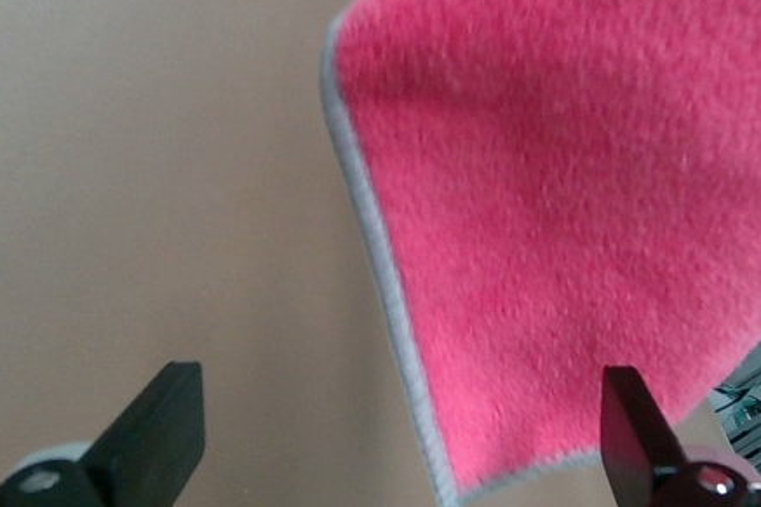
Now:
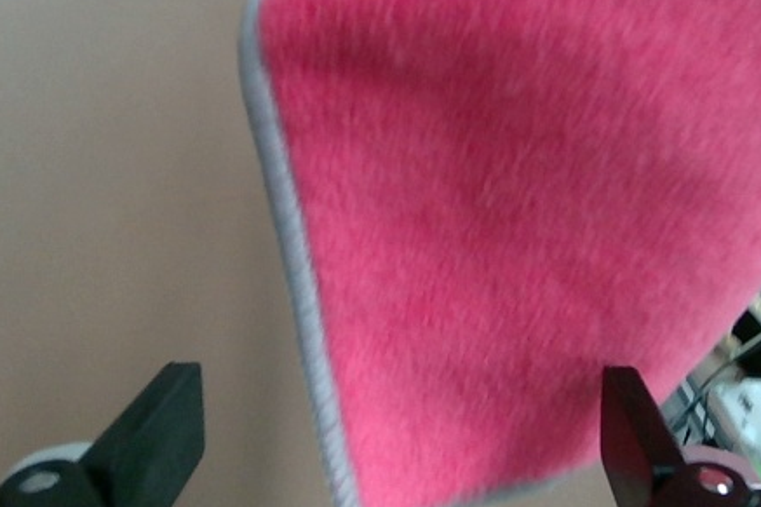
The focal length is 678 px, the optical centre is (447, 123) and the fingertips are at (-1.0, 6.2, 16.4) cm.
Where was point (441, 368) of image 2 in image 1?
[515, 349]
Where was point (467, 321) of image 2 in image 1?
[536, 308]
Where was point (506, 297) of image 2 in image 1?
[569, 287]
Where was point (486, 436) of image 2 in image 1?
[561, 407]
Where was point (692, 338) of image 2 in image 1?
[748, 320]
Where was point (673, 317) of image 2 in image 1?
[727, 302]
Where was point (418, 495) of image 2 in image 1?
[501, 458]
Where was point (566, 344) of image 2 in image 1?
[628, 327]
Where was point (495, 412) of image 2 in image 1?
[567, 386]
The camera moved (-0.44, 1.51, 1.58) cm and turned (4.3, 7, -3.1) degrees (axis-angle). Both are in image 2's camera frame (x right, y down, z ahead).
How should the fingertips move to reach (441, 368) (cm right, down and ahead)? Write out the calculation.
Match in image 1: (515, 349)
Lens distortion: small
Corrected for the turn = (515, 349) rotated by (-4.3, -7, 3.1) degrees = (419, 407)
Shift in y = 407 − 368 = 39 px
Pixels from centre = 407 − 123 = 284 px
Depth = (focal length × move down − pixels from centre × move ahead) ÷ shift = (678 × 1.51 − 284 × 1.58) ÷ 39 = (1023.78 − 448.72) ÷ 39 = 575.06 ÷ 39 = 14.7 cm
Right of the camera = (x − centre x) × depth ÷ focal length = (441 − 447) × 14.7 ÷ 678 = -0.1 cm
Down from the camera = (y − centre y) × depth ÷ focal length = (368 − 123) × 14.7 ÷ 678 = 5.3 cm
From the fingertips = (right, down, depth) − fingertips = (-0.1, 5.3, 14.7) − (-1.0, 6.2, 16.4) = (0.9, -0.9, -1.7) cm
Is that point where the fingertips would close? maybe
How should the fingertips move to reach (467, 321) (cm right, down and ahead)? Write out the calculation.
Match in image 1: (536, 308)
Lens distortion: small
Corrected for the turn = (536, 308) rotated by (-4.3, -7, 3.1) degrees = (442, 365)
Shift in y = 365 − 321 = 44 px
Pixels from centre = 365 − 123 = 242 px
Depth = (focal length × move down − pixels from centre × move ahead) ÷ shift = (678 × 1.51 − 242 × 1.58) ÷ 44 = (1023.78 − 382.36) ÷ 44 = 641.42 ÷ 44 = 14.6 cm
Right of the camera = (x − centre x) × depth ÷ focal length = (467 − 447) × 14.6 ÷ 678 = 0.4 cm
Down from the camera = (y − centre y) × depth ÷ focal length = (321 − 123) × 14.6 ÷ 678 = 4.3 cm
From the fingertips = (right, down, depth) − fingertips = (0.4, 4.3, 14.6) − (-1.0, 6.2, 16.4) = (1.4, -1.9, -1.8) cm
Is that point where the fingertips would close? no
